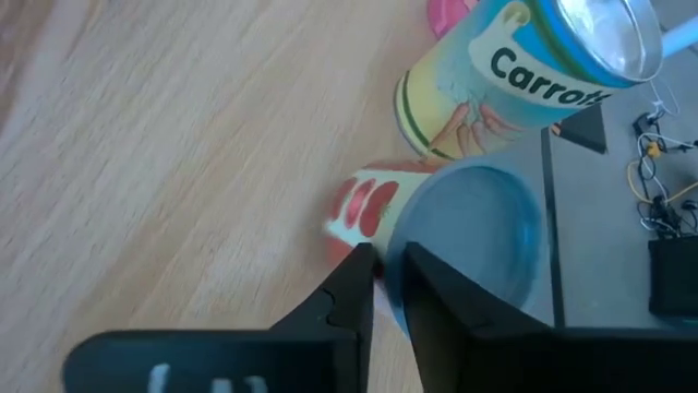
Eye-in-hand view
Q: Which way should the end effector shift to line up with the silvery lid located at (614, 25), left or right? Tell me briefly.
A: Hmm, right.
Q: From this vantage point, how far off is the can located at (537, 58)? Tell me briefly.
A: 0.130 m, roughly.
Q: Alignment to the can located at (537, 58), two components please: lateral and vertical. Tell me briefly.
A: Roughly 0.056 m right and 0.058 m up.
